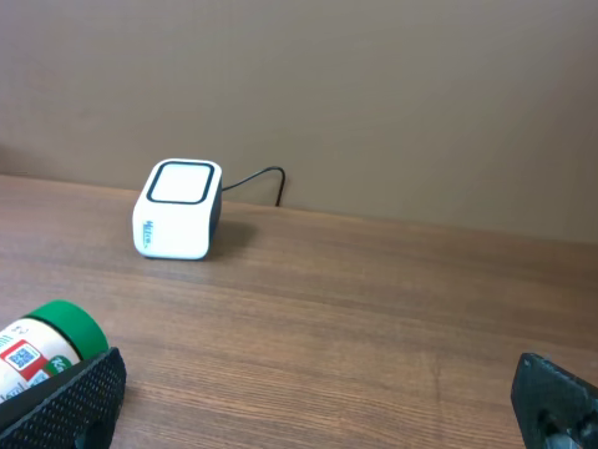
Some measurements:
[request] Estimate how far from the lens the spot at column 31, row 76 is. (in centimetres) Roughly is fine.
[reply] 63 cm from the camera.
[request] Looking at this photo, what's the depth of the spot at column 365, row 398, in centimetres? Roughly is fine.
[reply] Roughly 32 cm from the viewpoint.
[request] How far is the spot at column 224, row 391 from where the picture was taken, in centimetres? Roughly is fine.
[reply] About 32 cm.
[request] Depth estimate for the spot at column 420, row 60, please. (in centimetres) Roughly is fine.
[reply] That's 52 cm.
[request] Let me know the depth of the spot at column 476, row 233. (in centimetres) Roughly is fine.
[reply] Roughly 60 cm.
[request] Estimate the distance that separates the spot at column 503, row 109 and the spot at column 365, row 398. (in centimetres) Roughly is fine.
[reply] Estimated: 42 cm.
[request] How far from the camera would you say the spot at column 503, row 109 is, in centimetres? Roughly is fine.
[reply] I'd say 53 cm.
